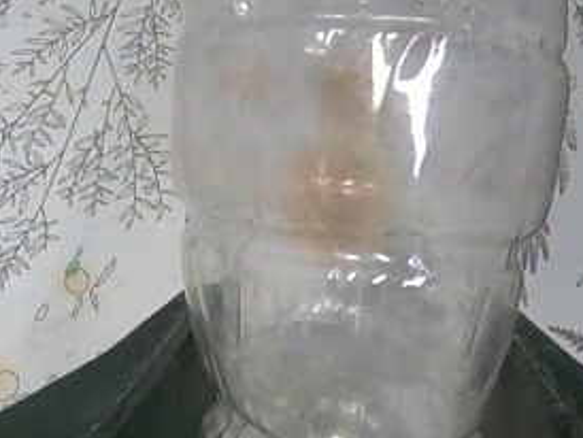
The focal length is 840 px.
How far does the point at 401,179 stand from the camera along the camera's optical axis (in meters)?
0.092

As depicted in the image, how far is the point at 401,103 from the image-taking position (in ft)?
0.304

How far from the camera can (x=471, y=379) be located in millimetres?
100

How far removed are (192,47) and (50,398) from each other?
0.046 meters

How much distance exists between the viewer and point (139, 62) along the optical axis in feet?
0.983

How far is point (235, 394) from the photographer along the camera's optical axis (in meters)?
0.103

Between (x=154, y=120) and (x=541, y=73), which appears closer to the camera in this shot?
(x=541, y=73)

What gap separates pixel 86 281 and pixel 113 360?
6.86 inches

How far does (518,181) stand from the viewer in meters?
0.100

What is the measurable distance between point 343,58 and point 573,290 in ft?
0.717

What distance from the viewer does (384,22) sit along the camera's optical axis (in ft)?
0.309

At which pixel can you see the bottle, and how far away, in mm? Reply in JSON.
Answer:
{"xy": [373, 118], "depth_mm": 93}

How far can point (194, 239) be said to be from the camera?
11.0 centimetres

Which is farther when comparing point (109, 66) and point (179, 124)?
point (109, 66)

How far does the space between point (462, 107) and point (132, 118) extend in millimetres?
214

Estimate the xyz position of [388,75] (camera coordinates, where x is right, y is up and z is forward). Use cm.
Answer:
(1.1, 1.6, 9.3)

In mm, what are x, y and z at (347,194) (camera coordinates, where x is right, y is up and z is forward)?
(6, 3, 93)
